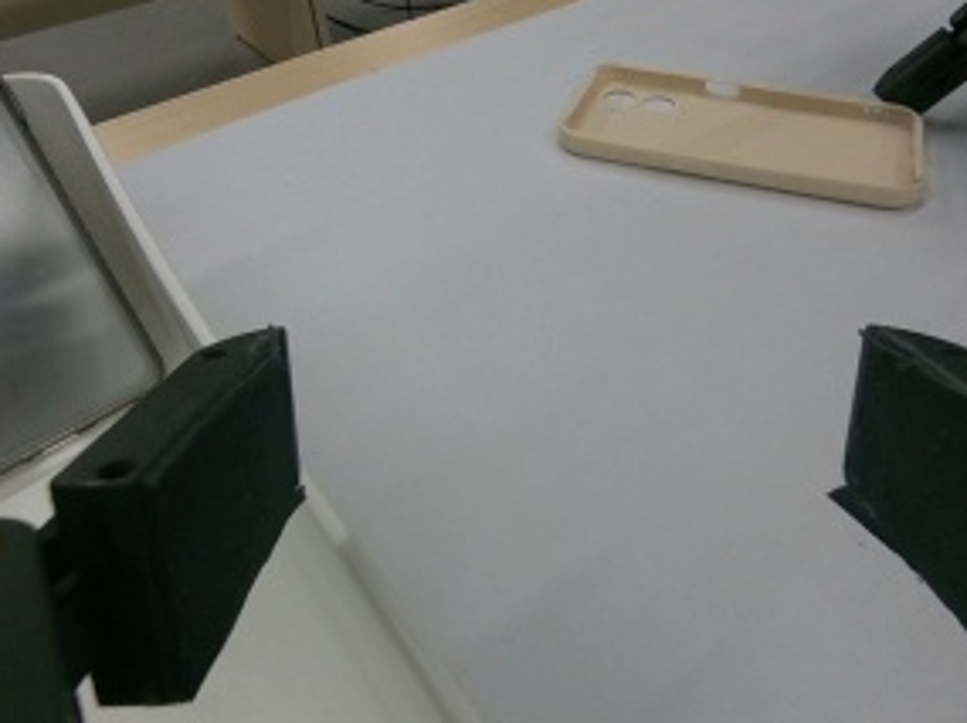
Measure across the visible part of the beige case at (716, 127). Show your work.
True span ≈ 17.0 cm
Endpoints: (579, 105), (920, 161)
Apparent span = √((920 − 579)² + (161 − 105)²) = 346 px
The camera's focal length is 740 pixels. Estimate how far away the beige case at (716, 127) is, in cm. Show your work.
Depth = focal length × true span / apparent span = 740 × 17.0 / 346 = 36.4 cm
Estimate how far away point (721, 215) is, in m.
0.328
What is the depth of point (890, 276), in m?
0.296
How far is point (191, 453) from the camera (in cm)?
7.2
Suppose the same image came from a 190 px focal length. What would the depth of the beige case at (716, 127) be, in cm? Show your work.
Depth = focal length × true span / apparent span = 190 × 17.0 / 346 = 9.3 cm
